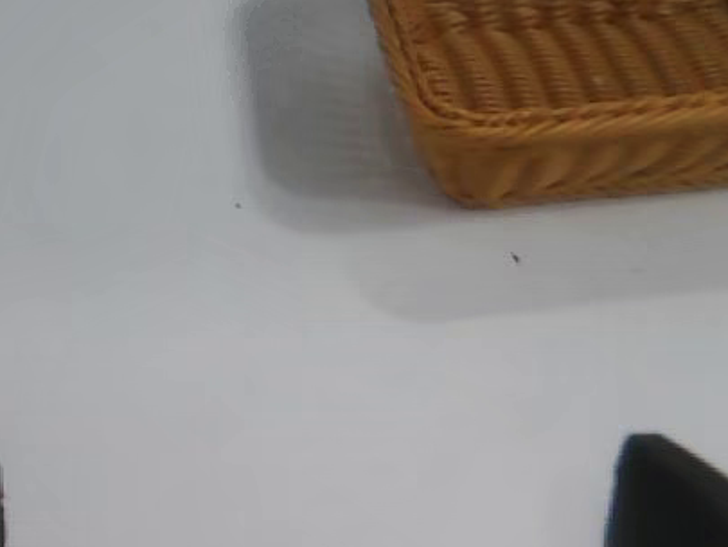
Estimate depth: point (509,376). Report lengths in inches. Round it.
about 15 inches
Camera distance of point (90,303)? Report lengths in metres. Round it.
about 0.40 metres
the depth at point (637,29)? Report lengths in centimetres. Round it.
about 52 centimetres
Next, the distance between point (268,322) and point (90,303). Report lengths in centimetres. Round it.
about 8 centimetres
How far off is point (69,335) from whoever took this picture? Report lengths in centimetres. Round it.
about 39 centimetres
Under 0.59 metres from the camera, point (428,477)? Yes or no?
yes
